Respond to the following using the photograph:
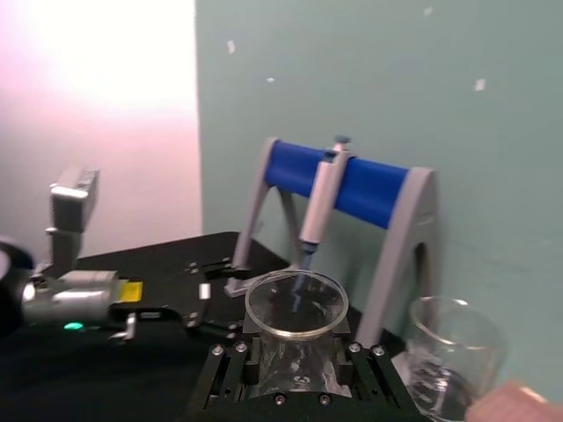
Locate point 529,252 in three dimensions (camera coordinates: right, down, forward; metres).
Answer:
(0.262, 0.044, 0.360)

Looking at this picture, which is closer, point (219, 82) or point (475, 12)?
point (475, 12)

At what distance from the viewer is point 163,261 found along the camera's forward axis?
28.13 inches

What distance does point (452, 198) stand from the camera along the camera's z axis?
0.422m

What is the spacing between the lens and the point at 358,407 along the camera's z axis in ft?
0.359

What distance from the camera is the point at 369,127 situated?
51.1 centimetres

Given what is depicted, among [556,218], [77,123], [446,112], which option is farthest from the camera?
[77,123]

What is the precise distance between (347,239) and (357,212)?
7.21 inches

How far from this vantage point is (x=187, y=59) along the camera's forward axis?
3.135 feet

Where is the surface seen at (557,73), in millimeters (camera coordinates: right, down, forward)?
(258, -128, 319)

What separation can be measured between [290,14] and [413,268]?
0.484 metres

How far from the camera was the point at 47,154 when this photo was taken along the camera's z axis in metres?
0.872

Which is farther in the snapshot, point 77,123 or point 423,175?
point 77,123

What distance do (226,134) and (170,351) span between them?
57.7 centimetres

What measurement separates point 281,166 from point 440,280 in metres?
0.274

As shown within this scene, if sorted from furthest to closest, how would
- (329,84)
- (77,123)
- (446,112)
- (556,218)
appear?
1. (77,123)
2. (329,84)
3. (446,112)
4. (556,218)

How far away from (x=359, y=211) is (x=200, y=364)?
281mm

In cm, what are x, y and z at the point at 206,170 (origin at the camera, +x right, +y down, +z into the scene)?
(-21.9, -12.0, 104.0)

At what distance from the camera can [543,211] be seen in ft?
1.128

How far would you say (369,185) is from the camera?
0.402m

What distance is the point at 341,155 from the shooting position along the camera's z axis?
0.416 m

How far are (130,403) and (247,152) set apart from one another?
570mm

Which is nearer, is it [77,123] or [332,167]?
[332,167]
